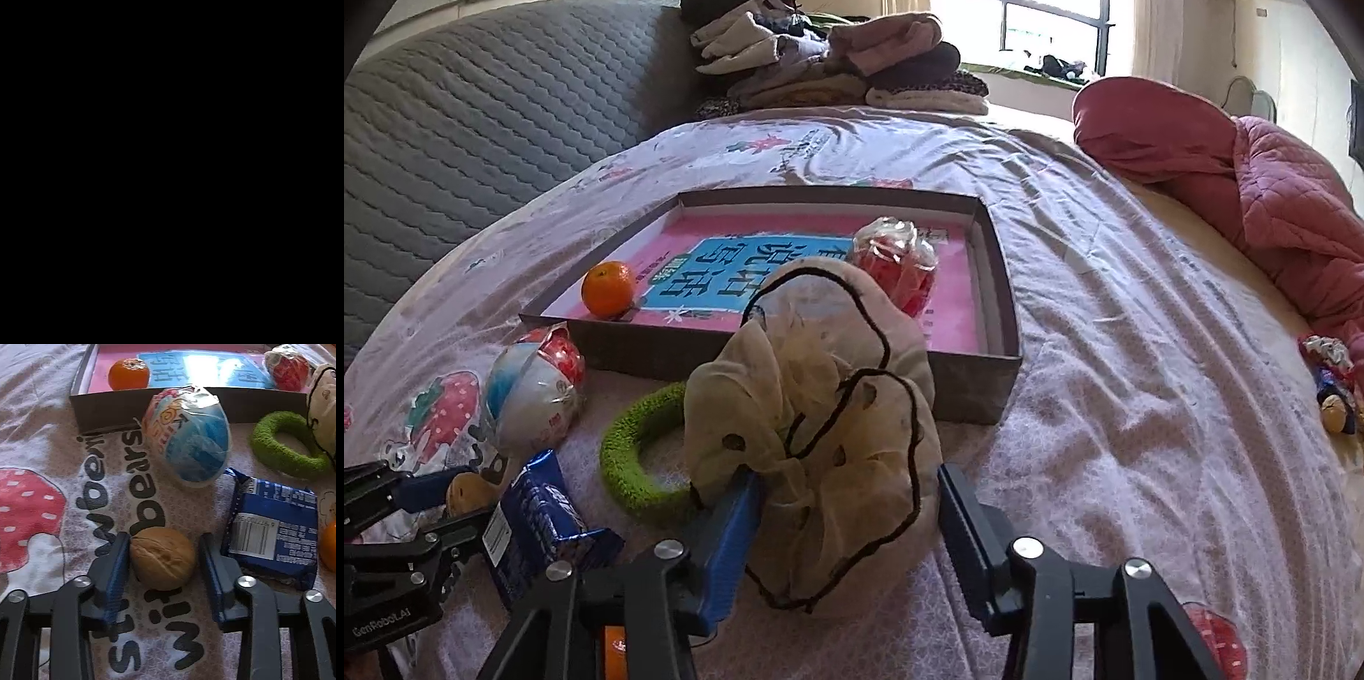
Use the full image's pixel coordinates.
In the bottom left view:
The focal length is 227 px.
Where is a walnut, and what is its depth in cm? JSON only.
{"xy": [162, 558], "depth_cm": 10.1}
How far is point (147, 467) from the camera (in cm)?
15.2
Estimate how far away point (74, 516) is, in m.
0.126
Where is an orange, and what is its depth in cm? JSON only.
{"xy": [129, 373], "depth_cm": 18.7}
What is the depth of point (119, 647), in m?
0.087
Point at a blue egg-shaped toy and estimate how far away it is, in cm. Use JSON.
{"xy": [189, 437], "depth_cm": 11.2}
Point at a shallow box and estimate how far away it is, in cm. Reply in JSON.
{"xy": [104, 408], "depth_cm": 16.8}
